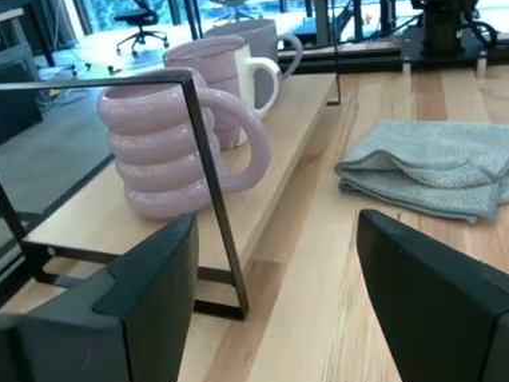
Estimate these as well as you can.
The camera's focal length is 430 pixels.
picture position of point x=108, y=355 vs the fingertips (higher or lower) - lower
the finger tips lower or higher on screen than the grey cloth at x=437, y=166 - lower
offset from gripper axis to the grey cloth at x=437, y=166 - right by 17.8 centimeters; down by 9.2 centimeters
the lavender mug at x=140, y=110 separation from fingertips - 21.6 centimeters
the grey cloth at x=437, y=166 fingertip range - 34.4 centimeters
